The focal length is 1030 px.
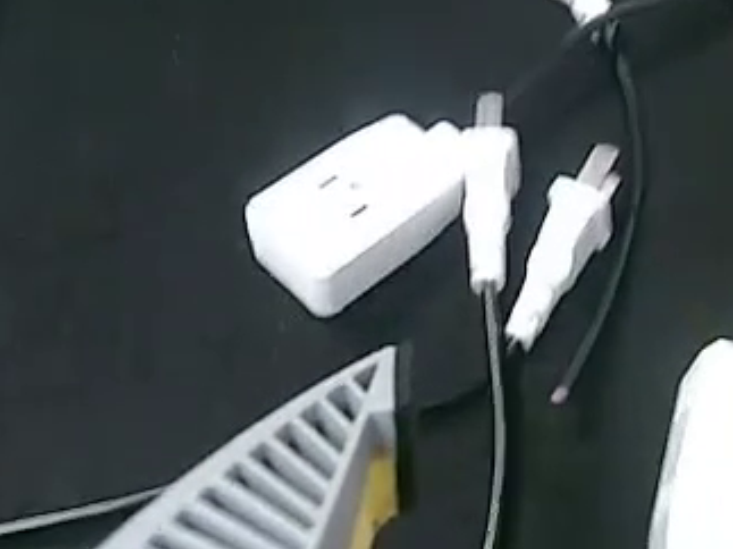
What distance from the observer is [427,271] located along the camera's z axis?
255 millimetres

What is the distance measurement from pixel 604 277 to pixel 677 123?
58 mm

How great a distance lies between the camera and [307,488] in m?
0.105

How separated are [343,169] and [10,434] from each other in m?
0.093

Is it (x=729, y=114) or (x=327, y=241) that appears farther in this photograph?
(x=729, y=114)

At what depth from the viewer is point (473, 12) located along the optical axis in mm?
307

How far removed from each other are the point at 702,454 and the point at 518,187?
9.6 centimetres

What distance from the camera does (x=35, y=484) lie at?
229mm

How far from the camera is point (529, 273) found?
9.51 inches

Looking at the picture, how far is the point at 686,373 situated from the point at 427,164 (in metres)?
0.079

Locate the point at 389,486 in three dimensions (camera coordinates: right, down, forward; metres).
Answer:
(0.003, 0.024, 0.119)

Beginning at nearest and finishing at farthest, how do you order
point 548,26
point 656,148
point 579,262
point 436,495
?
point 436,495 < point 579,262 < point 656,148 < point 548,26

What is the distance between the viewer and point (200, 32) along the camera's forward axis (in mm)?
305

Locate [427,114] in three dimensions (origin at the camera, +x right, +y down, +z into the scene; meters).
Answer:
(0.017, -0.044, 0.284)

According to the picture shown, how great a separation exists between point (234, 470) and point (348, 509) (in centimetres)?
1.2

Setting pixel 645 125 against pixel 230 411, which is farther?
pixel 645 125

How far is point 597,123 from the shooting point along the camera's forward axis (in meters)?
0.280

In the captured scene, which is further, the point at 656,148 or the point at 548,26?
the point at 548,26

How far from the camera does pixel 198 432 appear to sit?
23.4cm

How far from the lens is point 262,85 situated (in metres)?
0.292

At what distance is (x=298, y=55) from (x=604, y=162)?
10.0 cm

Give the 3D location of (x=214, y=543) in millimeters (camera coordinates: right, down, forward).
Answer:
(-13, 24, 96)

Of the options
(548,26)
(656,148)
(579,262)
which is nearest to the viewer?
(579,262)
